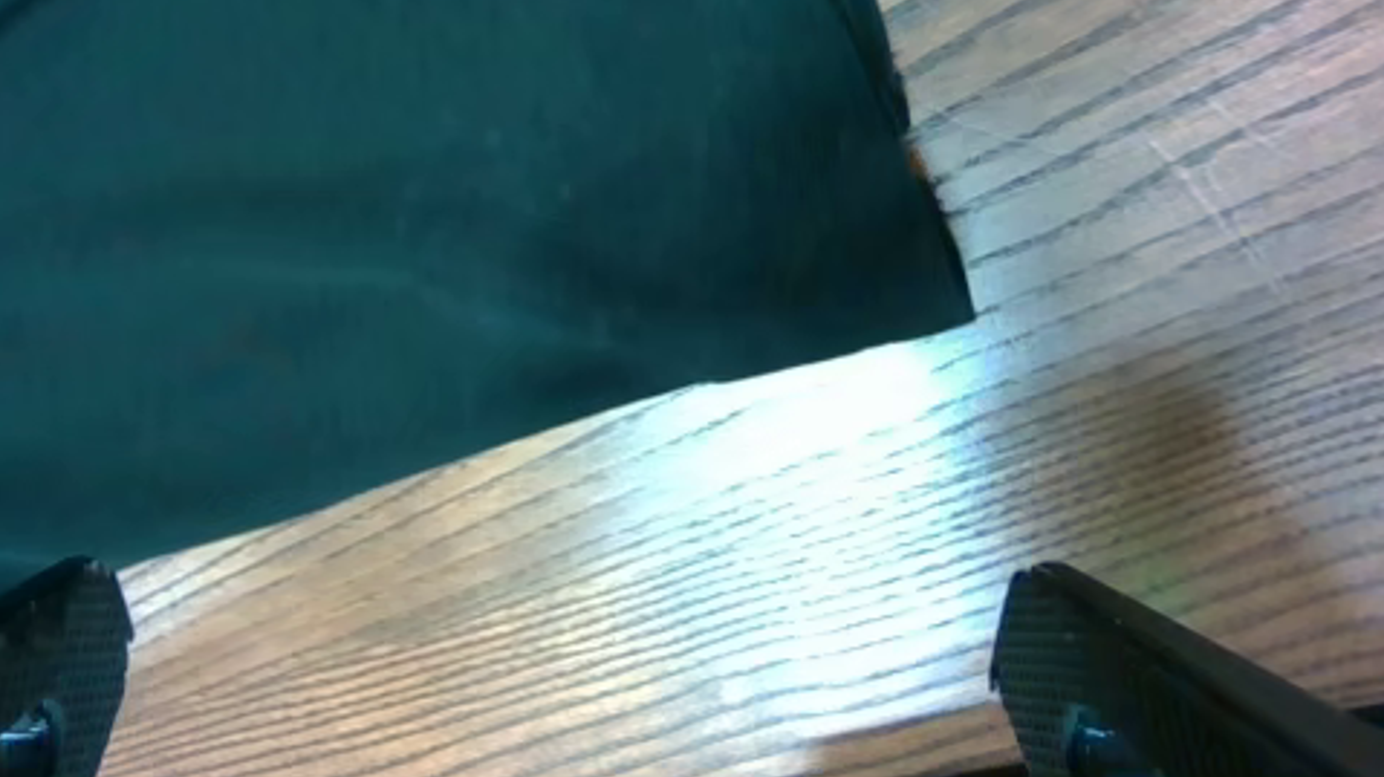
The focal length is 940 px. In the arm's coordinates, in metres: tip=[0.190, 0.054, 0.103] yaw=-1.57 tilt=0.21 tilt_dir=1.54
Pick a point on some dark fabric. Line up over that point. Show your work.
Dark fabric: at (275, 114)
Going straight down, the gripper lands at: (678, 217)
Gap right in the image: about -0.091 m
Gap up in the image: about 0.016 m
Image right, in the arm's axes = (cos(yaw), sin(yaw)) = (cos(-1.57), sin(-1.57)) = (0.001, -1.000)
Image up, in the arm's axes = (-sin(yaw), cos(yaw)) = (1.000, 0.001)
Move = gap right * image right + gap up * image up = -0.091 * (0.001, -1.000) + 0.016 * (1.000, 0.001) = (0.016, 0.091) m
Target = tip + move = (0.190, 0.054) + (0.016, 0.091) = (0.206, 0.145) m
Distance to move = sqrt(0.016^2 + 0.091^2) = 0.092 m
Already lined up (within 0.02 m)? 0.092 >= 0.02, so no
